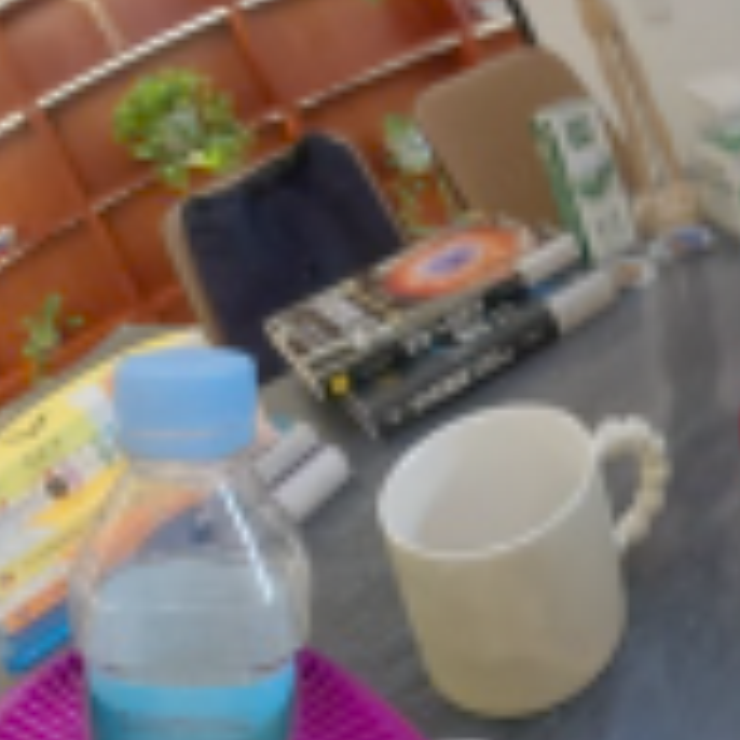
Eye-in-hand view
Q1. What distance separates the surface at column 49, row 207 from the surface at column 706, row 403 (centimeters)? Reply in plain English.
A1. Straight-line distance, the surface at column 49, row 207 to the surface at column 706, row 403: 238.2 cm.

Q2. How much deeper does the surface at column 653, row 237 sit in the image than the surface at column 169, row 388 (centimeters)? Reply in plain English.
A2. The extra depth of the surface at column 653, row 237 over the surface at column 169, row 388 is 44.3 cm.

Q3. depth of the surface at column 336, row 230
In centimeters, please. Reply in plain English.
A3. The depth at the surface at column 336, row 230 is 104.5 cm.

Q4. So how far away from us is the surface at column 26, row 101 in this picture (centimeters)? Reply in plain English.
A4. The surface at column 26, row 101 lies at roughly 193.2 cm from the camera.

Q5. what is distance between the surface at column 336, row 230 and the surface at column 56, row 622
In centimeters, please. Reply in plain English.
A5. The straight-line distance between the surface at column 336, row 230 and the surface at column 56, row 622 is 82.4 cm.

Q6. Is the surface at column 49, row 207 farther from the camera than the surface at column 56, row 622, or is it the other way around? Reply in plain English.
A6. Of the surface at column 49, row 207 and the surface at column 56, row 622, the one farther from the camera is the surface at column 49, row 207.

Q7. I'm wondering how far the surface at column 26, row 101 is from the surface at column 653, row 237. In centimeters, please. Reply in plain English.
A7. The Euclidean distance from the surface at column 653, row 237 to the surface at column 26, row 101 measures 214.4 cm.

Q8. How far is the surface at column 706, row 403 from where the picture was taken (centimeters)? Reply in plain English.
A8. The surface at column 706, row 403 sits 33.9 cm from the camera.

